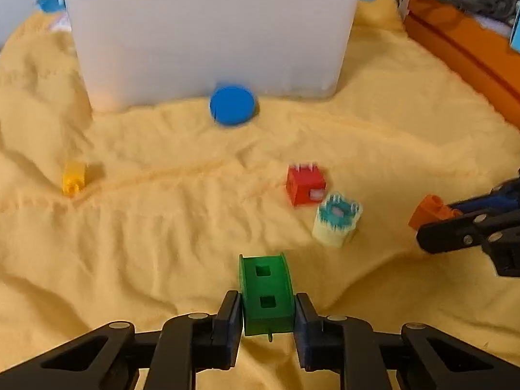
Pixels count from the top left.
Q1. Width across the blue disc located at 233,104, please. Answer in inches. Answer in JSON.
A1. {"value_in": 1.6}

Q2. Depth to the yellow quilt located at 0,268, please. Answer in inches. Answer in JSON.
A2. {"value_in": 6.9}

